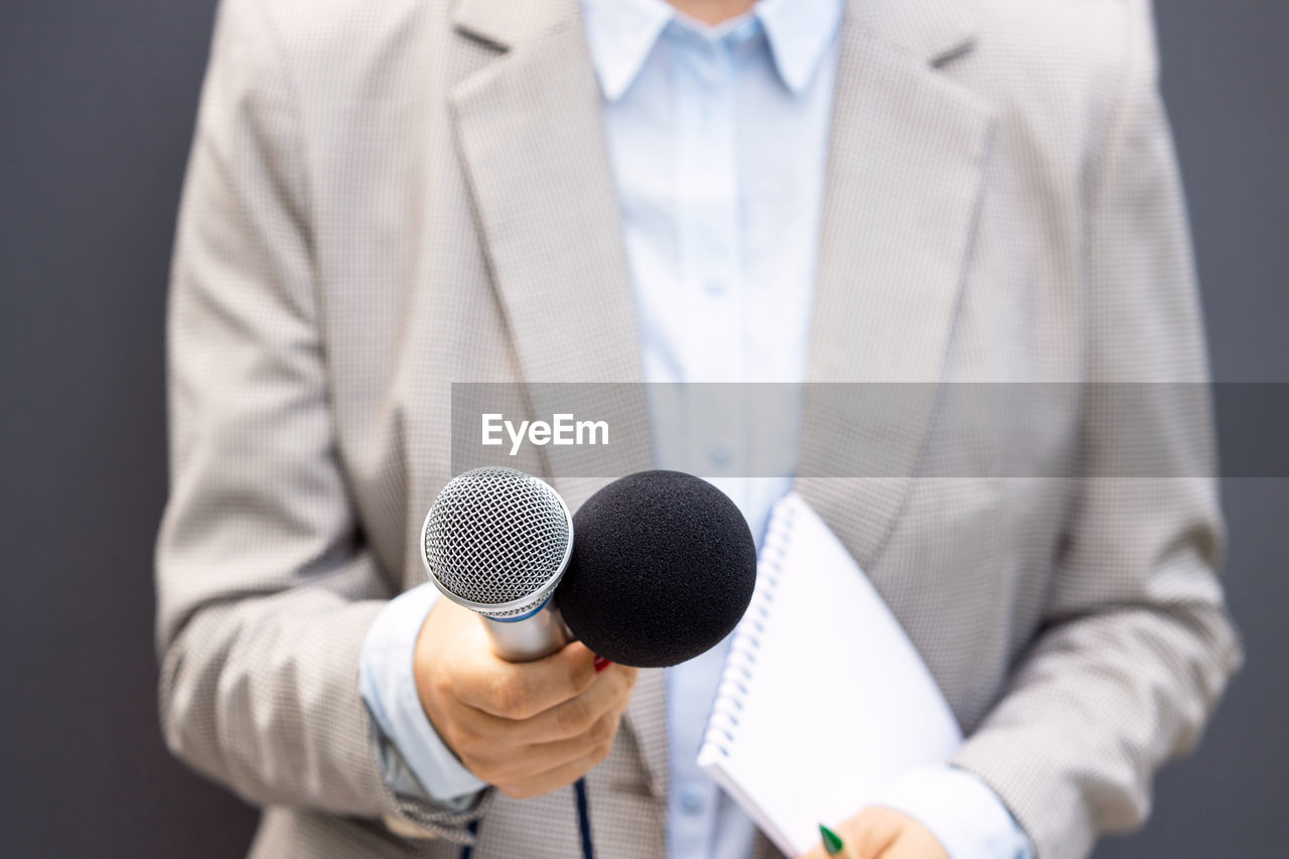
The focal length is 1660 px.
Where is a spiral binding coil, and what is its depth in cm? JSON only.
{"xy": [746, 641], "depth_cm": 82.3}
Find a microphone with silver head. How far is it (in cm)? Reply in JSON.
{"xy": [503, 557], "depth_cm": 57.0}
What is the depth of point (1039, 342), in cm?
98.5
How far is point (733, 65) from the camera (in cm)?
95.5
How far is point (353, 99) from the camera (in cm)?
94.3
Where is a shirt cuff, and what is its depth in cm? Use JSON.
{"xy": [405, 701], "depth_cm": 79.3}
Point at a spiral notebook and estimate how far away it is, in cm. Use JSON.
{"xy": [818, 689], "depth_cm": 84.7}
